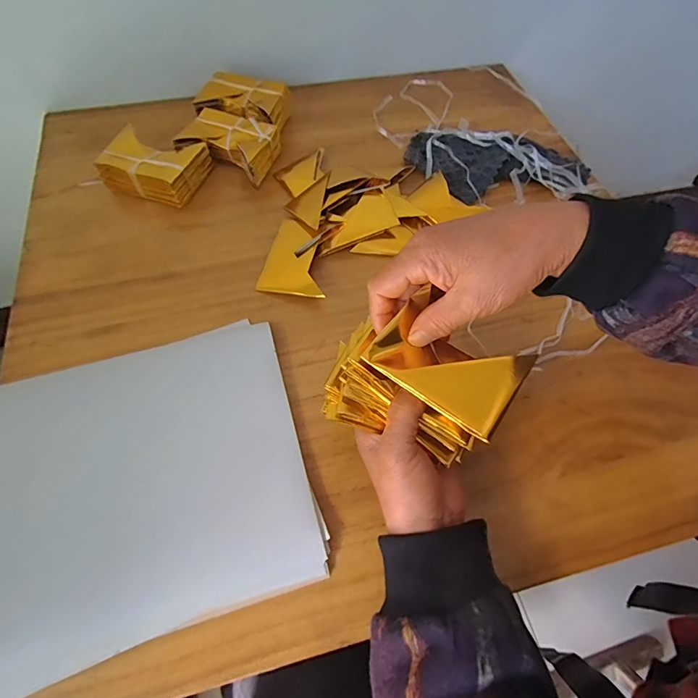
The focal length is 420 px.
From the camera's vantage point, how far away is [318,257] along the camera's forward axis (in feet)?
1.464

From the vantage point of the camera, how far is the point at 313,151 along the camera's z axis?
0.523m

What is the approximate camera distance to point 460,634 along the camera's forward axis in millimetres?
233

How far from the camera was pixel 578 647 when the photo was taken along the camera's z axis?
2.185 ft

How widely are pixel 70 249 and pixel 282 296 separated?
0.773 feet

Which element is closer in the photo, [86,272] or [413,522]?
[413,522]

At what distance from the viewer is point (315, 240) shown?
441mm

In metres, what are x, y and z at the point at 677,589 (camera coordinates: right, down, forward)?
(0.342, 0.250, 0.435)

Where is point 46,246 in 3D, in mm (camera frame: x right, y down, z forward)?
(-321, -109, 444)

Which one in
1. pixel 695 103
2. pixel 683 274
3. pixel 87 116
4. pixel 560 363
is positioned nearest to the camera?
pixel 683 274

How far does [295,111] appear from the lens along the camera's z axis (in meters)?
0.573

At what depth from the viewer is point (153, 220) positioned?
472 millimetres

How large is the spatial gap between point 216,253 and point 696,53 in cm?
97.4

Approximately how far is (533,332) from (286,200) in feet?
1.020

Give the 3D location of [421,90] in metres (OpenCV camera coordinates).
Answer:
(0.103, -0.370, 0.598)

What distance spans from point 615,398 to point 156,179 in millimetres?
507

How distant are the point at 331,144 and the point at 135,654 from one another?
55.2 cm

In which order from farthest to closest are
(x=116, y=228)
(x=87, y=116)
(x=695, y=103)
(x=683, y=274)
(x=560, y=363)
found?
(x=695, y=103) → (x=87, y=116) → (x=116, y=228) → (x=560, y=363) → (x=683, y=274)

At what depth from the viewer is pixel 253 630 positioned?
0.286 m

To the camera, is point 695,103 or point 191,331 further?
point 695,103

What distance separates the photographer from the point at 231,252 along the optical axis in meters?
0.456

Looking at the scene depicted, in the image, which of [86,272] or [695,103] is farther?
[695,103]

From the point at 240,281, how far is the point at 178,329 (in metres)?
0.080
